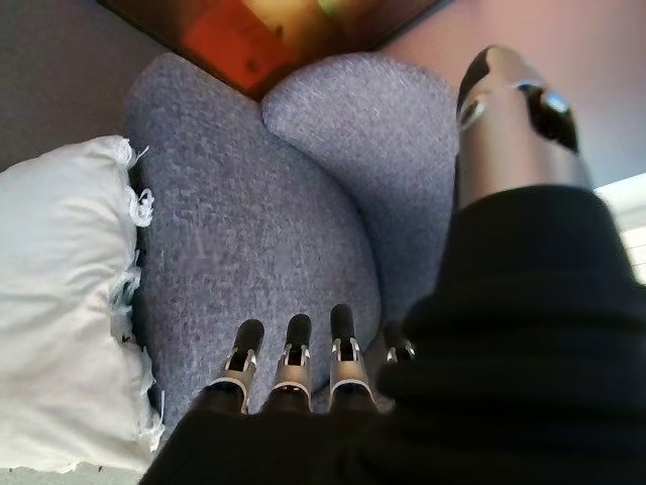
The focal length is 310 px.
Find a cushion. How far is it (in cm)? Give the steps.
Position in the image: (75, 371)
Edge pixels: (81, 143), (81, 461)
Size in pixels = 461 - 143 = 318 px
Real size ≈ 36.9 cm
Depth = focal length × real size / size in pixels = 310 × 36.9 / 318 = 36.0 cm
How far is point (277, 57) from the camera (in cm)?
114.2
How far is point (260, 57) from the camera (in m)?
1.130
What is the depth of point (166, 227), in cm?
42.5
